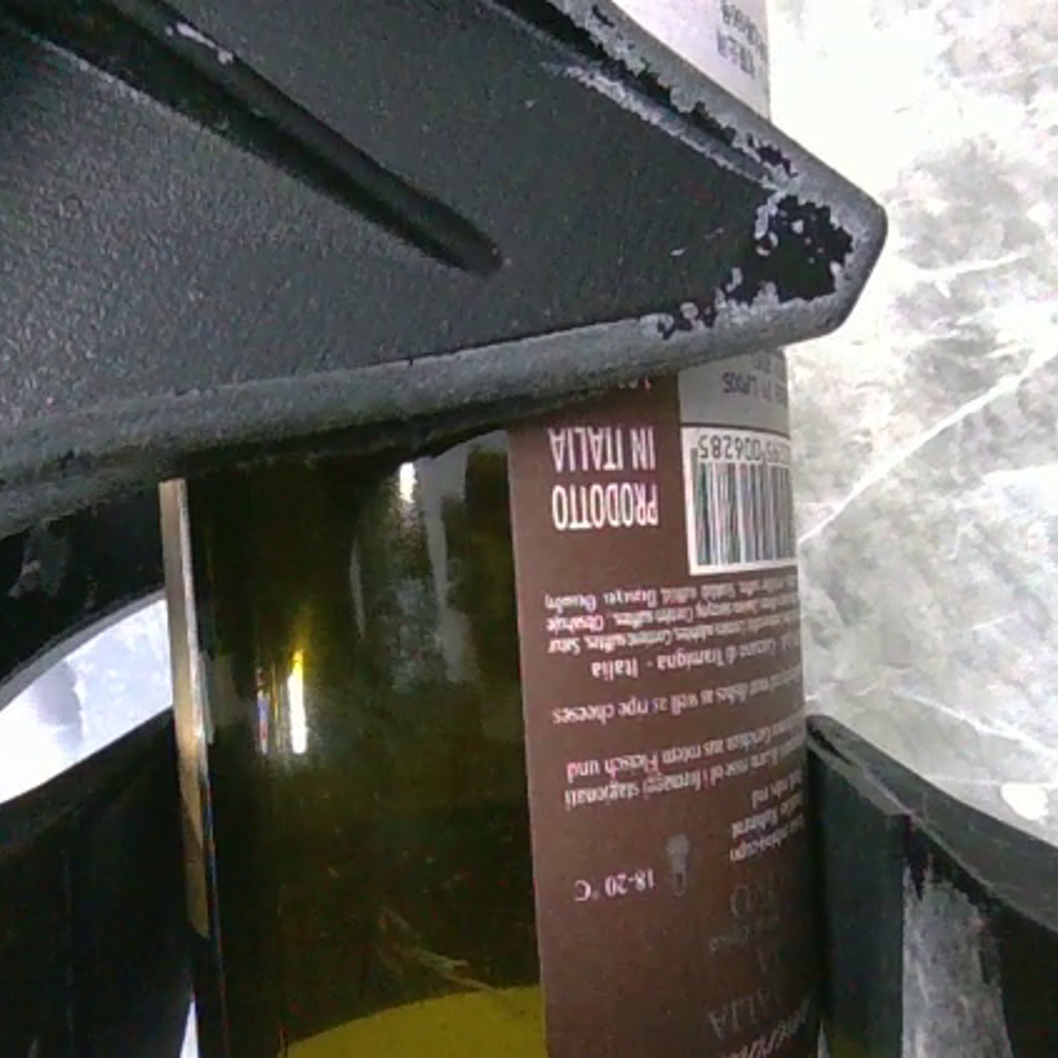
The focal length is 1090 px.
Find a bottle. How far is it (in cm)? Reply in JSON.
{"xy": [488, 674], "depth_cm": 9.5}
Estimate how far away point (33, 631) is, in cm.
15.7
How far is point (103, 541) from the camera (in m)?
0.16
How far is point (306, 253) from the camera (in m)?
0.08
